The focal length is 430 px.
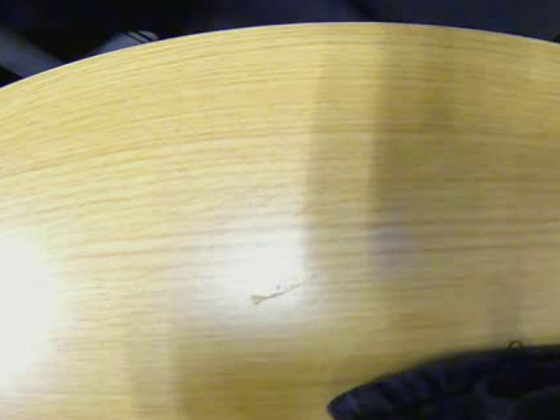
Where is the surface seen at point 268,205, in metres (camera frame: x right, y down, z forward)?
(-0.004, -0.002, 0.141)

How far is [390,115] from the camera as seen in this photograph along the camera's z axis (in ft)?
0.453

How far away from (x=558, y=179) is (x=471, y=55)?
0.063 m

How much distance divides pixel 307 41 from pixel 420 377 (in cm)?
14.4

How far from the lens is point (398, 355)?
0.437ft

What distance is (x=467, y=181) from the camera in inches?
5.25

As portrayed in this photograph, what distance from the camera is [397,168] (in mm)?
137

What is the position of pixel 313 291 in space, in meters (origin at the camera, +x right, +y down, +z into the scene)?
(0.011, 0.031, 0.138)

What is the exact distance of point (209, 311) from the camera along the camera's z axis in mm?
143

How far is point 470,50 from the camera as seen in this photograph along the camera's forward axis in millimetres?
136

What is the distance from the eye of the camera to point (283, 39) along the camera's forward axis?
144 mm

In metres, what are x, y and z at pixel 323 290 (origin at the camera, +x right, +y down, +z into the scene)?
(0.014, 0.031, 0.138)

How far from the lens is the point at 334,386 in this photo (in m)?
0.136

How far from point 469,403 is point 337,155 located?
0.112 meters

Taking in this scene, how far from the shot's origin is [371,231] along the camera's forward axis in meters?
0.137
